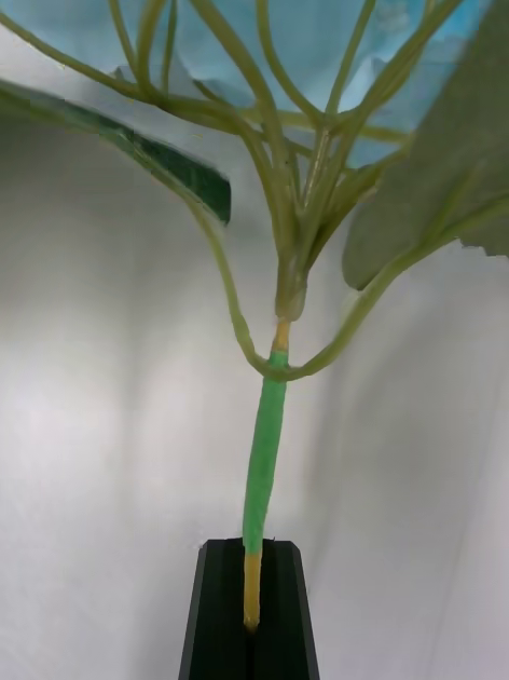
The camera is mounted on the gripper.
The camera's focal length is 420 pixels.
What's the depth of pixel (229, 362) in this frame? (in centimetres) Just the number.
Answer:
12
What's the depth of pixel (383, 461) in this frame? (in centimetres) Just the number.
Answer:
13
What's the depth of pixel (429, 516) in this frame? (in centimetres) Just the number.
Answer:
13
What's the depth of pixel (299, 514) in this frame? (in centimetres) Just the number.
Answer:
13
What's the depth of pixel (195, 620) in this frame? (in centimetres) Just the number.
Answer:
8
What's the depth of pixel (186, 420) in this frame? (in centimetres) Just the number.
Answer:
12
